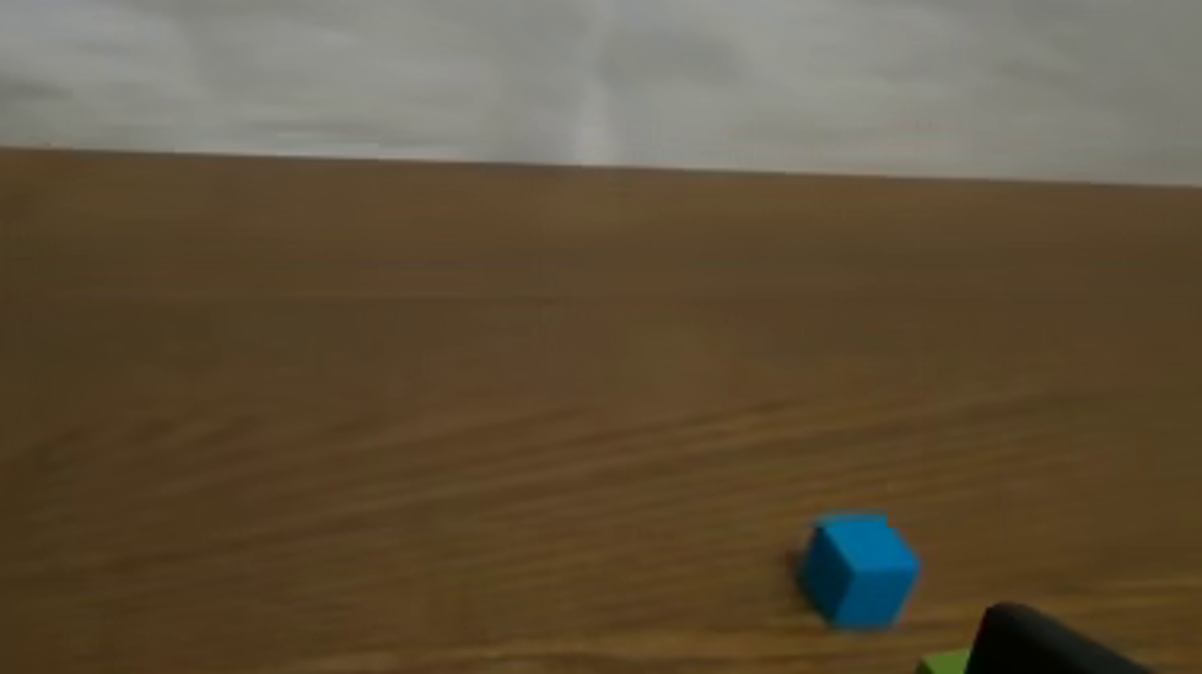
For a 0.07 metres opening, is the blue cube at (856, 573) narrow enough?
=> Yes
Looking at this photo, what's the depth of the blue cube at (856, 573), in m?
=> 0.341
